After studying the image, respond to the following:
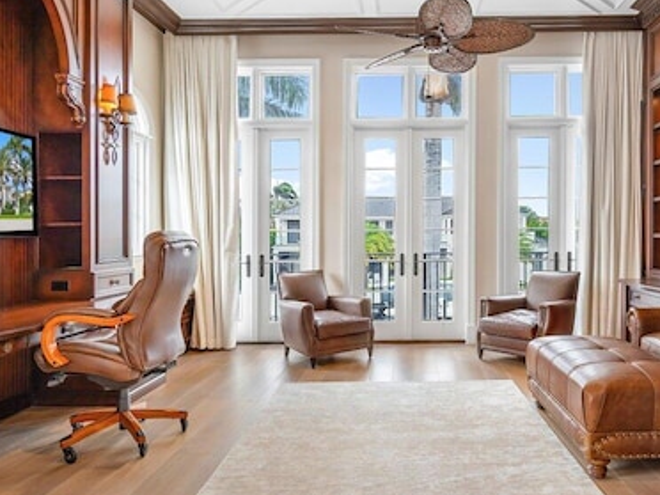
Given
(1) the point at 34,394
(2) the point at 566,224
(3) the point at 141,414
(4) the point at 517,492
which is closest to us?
(4) the point at 517,492

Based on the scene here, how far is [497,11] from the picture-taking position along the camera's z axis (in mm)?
5900

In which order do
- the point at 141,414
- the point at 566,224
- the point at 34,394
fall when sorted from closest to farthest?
the point at 141,414 < the point at 34,394 < the point at 566,224

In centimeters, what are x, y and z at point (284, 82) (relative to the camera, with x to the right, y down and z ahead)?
(-47, -181, 673)

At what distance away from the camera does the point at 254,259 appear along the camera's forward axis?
6.77m

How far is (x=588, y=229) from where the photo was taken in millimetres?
5855

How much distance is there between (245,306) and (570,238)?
3.61 metres

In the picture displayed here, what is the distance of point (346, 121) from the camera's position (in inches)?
257

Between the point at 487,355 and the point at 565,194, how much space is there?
6.47 ft

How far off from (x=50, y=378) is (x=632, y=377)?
3.65 metres

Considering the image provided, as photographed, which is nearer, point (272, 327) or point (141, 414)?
point (141, 414)

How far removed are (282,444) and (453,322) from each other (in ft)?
11.1

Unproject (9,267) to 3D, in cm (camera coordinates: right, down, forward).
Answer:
(-215, 13, 445)

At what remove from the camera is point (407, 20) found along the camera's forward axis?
619 centimetres

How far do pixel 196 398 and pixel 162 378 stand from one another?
0.61 m

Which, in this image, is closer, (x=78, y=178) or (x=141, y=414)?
(x=141, y=414)

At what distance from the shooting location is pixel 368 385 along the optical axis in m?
4.78

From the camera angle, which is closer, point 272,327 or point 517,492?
point 517,492

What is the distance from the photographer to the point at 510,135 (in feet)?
20.7

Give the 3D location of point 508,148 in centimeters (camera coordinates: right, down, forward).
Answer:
(193, -107, 629)

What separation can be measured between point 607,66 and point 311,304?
384 centimetres

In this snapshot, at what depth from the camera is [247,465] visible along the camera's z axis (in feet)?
10.6

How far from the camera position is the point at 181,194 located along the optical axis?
645 cm
